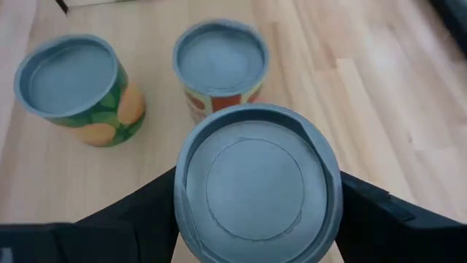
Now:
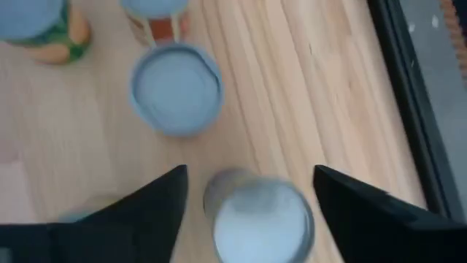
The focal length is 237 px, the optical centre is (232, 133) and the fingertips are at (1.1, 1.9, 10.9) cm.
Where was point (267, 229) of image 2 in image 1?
out of view
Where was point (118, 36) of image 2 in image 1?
[174, 116]
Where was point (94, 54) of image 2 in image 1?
[144, 135]
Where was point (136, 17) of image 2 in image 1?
[197, 95]
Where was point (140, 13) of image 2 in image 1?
[202, 91]
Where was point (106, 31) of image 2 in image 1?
[162, 110]
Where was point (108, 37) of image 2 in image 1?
[163, 117]
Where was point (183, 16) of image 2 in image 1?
[254, 93]
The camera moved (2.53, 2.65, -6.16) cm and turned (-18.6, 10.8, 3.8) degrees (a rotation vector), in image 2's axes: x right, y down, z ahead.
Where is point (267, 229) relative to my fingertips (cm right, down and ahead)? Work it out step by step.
Same point in image 1: out of view, so can't triangulate
Depth ≈ 16.0 cm
Right of the camera = (x - centre x) × depth / focal length = (267 - 232) × 16.0 / 237 = 2.4 cm
Down from the camera = (y - centre y) × depth / focal length = (229 - 133) × 16.0 / 237 = 6.5 cm
Offset = (right, down, depth) - fingertips = (2.4, 6.5, 16.0) - (1.1, 1.9, 10.9) = (1.3, 4.6, 5.1) cm
Would the fingertips close on that exact spot? no
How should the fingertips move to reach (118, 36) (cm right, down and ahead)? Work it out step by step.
Same point in image 1: (174, 116)
Lens distortion: small
Without the rotation = (174, 116) rotated by (18.6, -10.8, -3.8) degrees = (112, 36)
Disparity in x = 112 - 118 = -6 px, too small to triangulate
Depth ≈ 25.9 cm
Right of the camera ≈ -12.6 cm
Down from the camera ≈ -10.7 cm
Offset = (right, down, depth) - fingertips = (-12.6, -10.7, 25.9) - (1.1, 1.9, 10.9) = (-13.7, -12.6, 15.0) cm
Would the fingertips close on that exact spot? no
